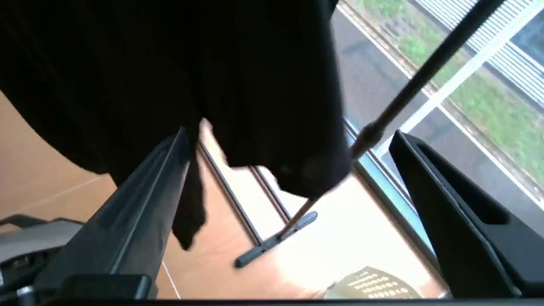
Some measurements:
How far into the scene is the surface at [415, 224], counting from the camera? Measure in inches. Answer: 49.5
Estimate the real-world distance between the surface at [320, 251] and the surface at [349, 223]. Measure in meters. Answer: 0.199
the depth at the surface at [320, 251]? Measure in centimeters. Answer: 119.8
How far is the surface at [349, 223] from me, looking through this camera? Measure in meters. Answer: 1.278
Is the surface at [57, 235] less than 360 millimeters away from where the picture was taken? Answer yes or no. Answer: no
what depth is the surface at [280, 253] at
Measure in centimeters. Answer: 116.9
